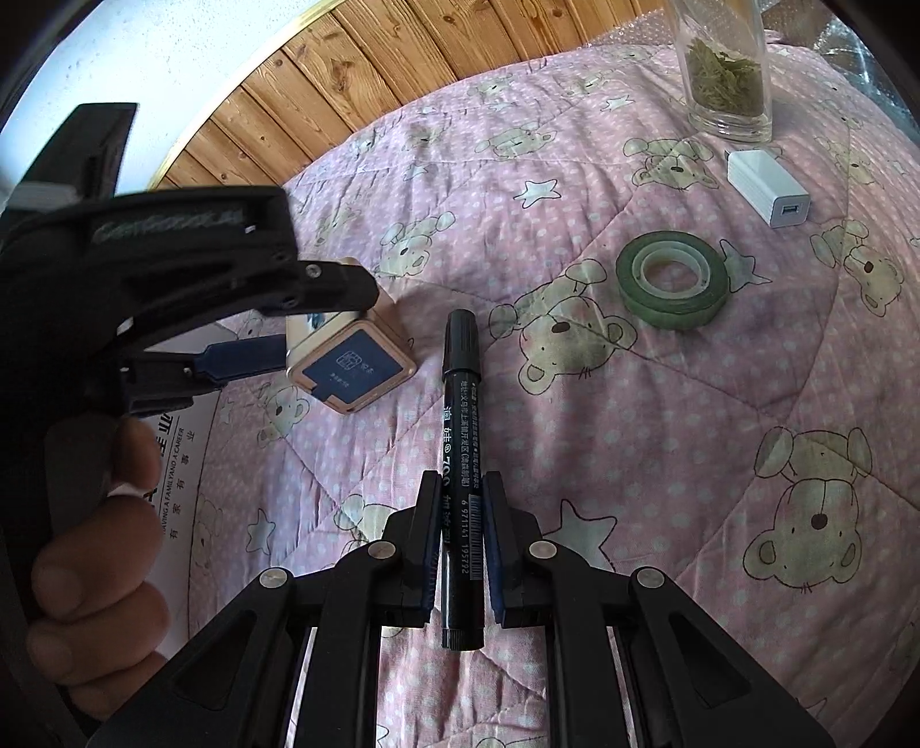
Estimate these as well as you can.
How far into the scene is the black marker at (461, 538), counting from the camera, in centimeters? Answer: The distance between the lens and the black marker at (461, 538) is 10.6 centimetres.
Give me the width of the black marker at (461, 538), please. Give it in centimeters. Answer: To grasp the black marker at (461, 538), the gripper must open about 1.3 centimetres.
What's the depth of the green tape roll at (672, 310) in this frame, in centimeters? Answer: The photo places the green tape roll at (672, 310) at a depth of 11.4 centimetres.
